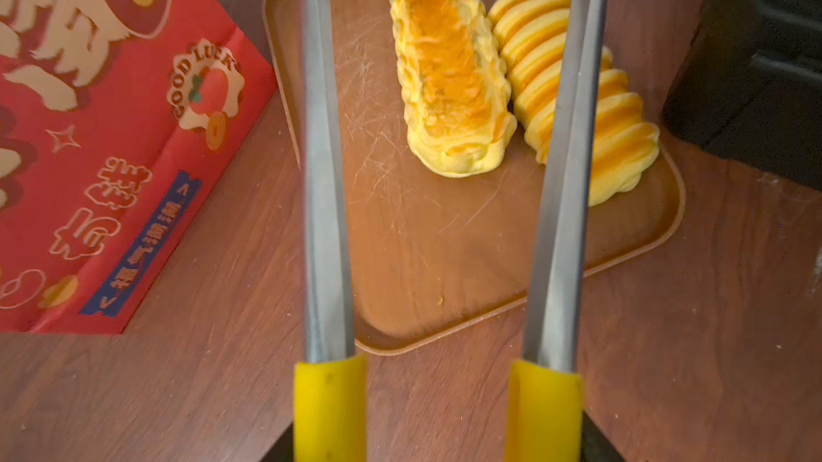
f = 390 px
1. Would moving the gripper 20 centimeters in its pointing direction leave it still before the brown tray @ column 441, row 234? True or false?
false
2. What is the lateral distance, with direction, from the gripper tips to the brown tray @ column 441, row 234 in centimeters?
left by 0.4
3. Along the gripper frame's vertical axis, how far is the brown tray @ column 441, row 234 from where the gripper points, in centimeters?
down by 3.5
